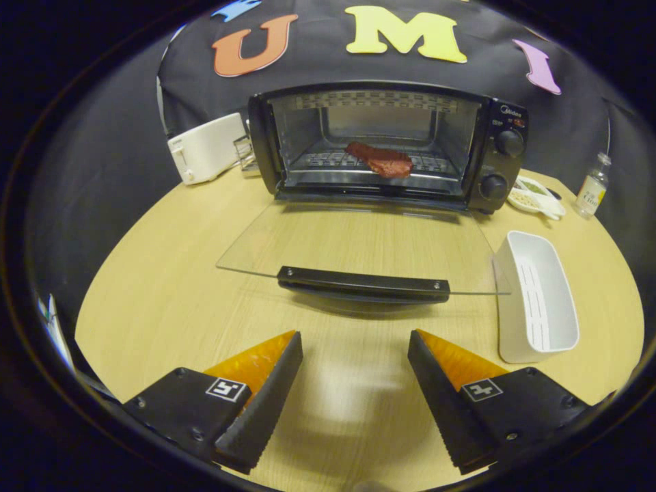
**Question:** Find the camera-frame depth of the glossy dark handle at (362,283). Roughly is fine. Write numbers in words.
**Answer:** One hundred fifty-four millimetres.

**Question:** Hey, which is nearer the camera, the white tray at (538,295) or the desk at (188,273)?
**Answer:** The white tray.

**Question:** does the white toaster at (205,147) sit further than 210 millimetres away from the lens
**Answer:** Yes.

